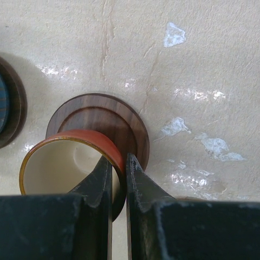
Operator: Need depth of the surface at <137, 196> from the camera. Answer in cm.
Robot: About 8 cm
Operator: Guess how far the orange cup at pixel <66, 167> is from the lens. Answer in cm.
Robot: About 16 cm
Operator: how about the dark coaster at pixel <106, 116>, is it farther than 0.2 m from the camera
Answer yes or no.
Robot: No
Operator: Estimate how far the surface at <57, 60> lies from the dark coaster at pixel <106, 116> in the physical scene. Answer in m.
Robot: About 0.06 m
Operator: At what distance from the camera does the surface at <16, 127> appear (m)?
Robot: About 0.18 m
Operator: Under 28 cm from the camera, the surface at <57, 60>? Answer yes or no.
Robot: Yes
